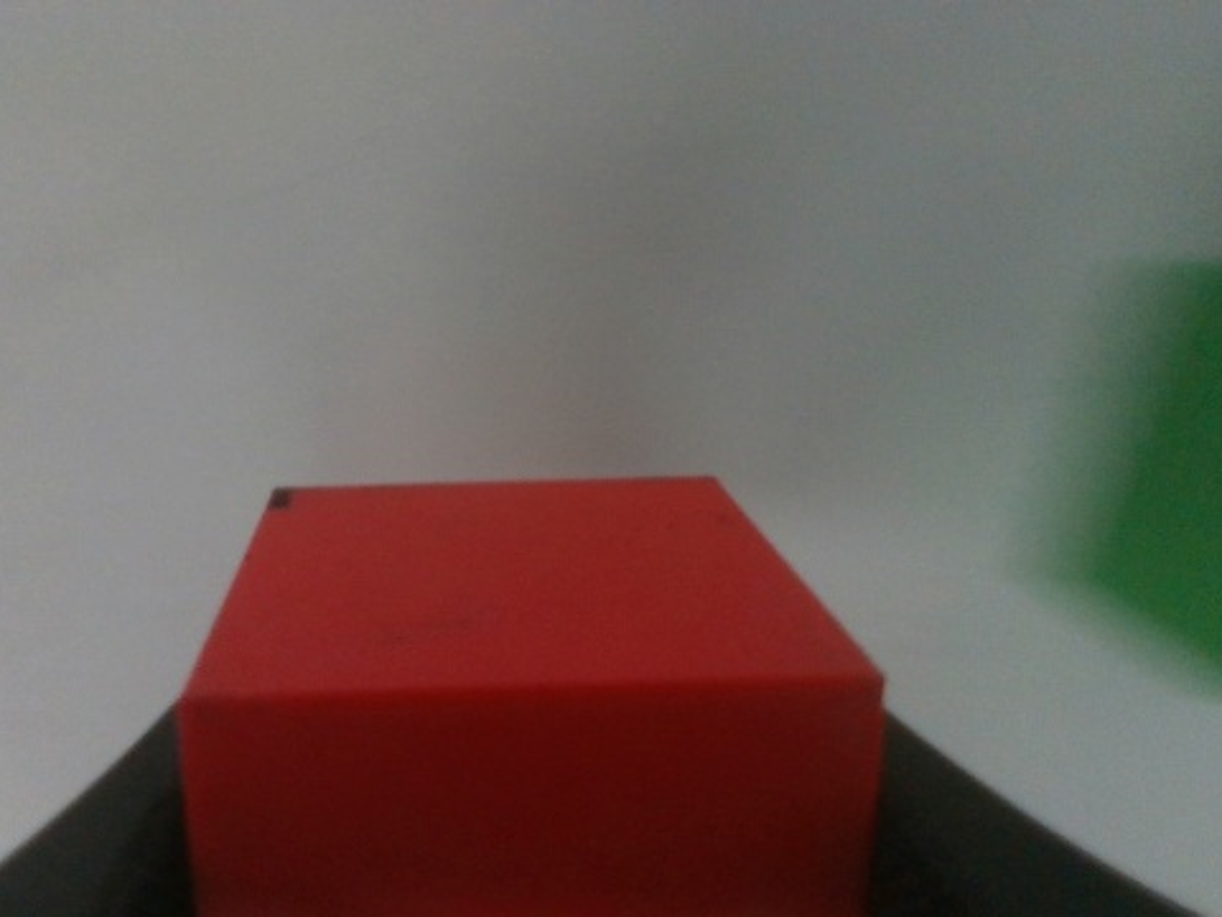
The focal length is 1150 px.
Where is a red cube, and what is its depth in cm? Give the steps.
Location: (525, 689)
Edges: (182, 697), (882, 697)
Size in the image = 882 − 182 = 700 px
Real size ≈ 5.3 cm
Depth = focal length × real size / size in the image = 1150 × 5.3 / 700 = 8.7 cm
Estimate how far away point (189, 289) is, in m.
0.167
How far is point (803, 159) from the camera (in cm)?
16.9
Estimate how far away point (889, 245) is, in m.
0.173
